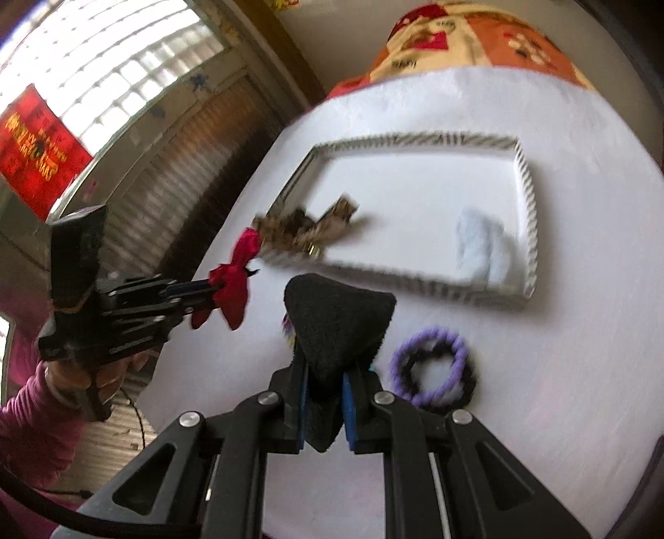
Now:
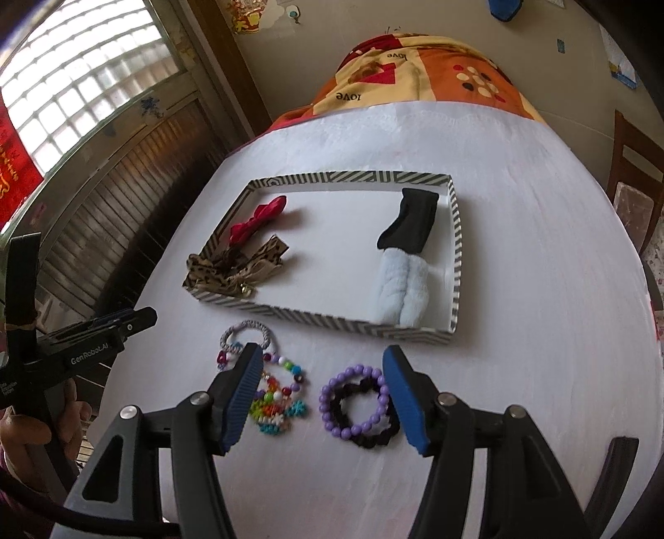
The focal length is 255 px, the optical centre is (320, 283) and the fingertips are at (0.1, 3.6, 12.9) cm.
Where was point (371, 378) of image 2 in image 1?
[445, 343]
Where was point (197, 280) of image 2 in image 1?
[263, 239]
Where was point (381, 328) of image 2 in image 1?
[458, 290]
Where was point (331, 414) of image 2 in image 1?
[402, 380]
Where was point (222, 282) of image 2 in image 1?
[290, 242]
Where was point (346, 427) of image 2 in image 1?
[417, 394]
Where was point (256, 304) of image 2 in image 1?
[326, 264]
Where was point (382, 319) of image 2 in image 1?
[471, 275]
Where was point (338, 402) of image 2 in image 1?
[410, 367]
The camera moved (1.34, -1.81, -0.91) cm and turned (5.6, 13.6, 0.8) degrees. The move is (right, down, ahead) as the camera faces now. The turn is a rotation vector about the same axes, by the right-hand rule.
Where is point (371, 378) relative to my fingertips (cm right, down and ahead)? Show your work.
Match in image 1: (445, 343)
Lens distortion: too large to triangulate
Estimated depth: about 21.2 cm
Right of the camera: about 4.5 cm
Down from the camera: about 8.5 cm
Offset = (right, down, depth) - fingertips = (4.5, 8.5, 21.2) - (0.1, 3.6, 12.9) = (4.4, 4.9, 8.3) cm
If I closed now, would that point be between the fingertips? no
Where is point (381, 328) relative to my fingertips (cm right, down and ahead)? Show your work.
Match in image 1: (458, 290)
Lens distortion: too large to triangulate
Estimated depth: about 21.8 cm
Right of the camera: about 5.3 cm
Down from the camera: about 4.1 cm
Offset = (right, down, depth) - fingertips = (5.3, 4.1, 21.8) - (0.1, 3.6, 12.9) = (5.2, 0.5, 8.9) cm
If I closed now, would that point be between the fingertips? no
